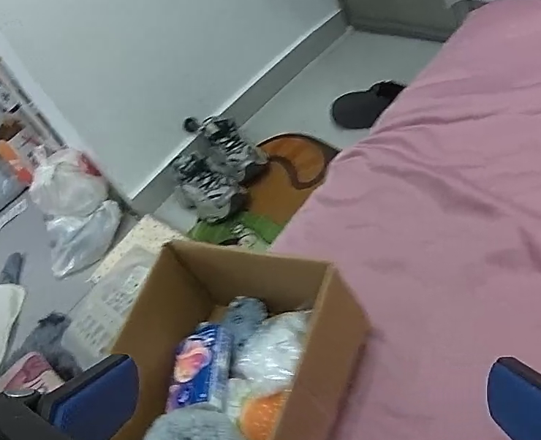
Tell me which of pixel (99, 80) and pixel (538, 99) sits nearer to the lens. -> Pixel (99, 80) and pixel (538, 99) differ in depth, and the closer of them is pixel (538, 99).
What's the distance to pixel (519, 69) from the camera position? Round it. -> The z-distance from the camera to pixel (519, 69) is 0.5 m.
What distance separates pixel (323, 4) from the camera? Round it. -> Pixel (323, 4) has a depth from the camera of 1.7 m.
Depth comparison between pixel (39, 240) and pixel (20, 84): which is farther? -> Of pixel (39, 240) and pixel (20, 84), the one with the larger depth is pixel (39, 240).
